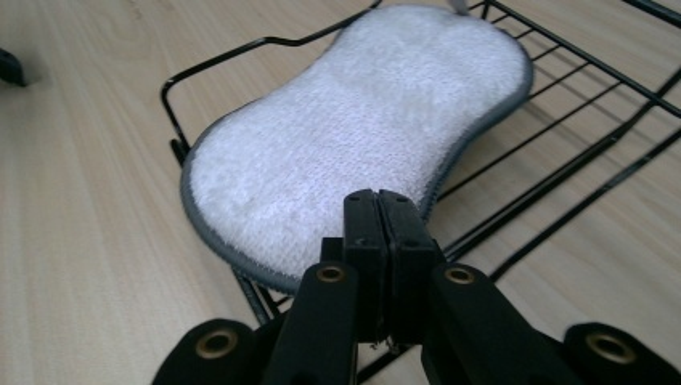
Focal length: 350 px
The spot at 248,50 lies at roughly 256mm from the camera.
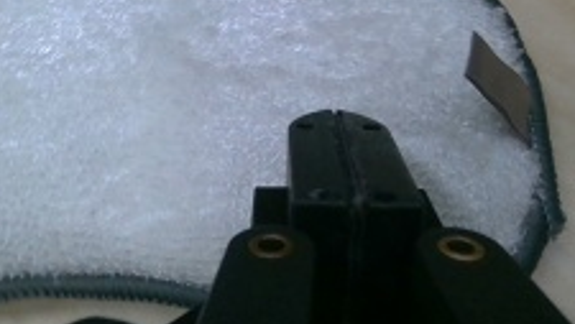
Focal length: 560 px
The spot at 550,292 lies at roughly 120mm from the camera.
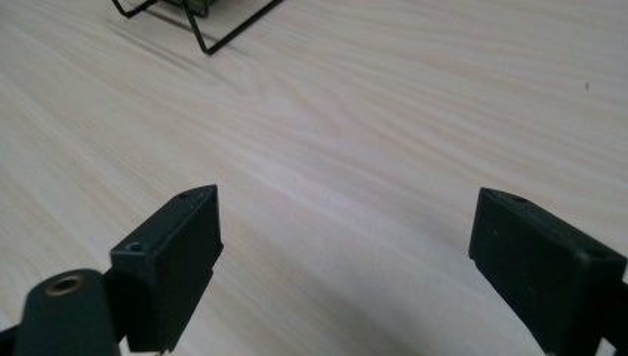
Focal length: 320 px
The spot at 619,209 lies at roughly 151mm from the camera.
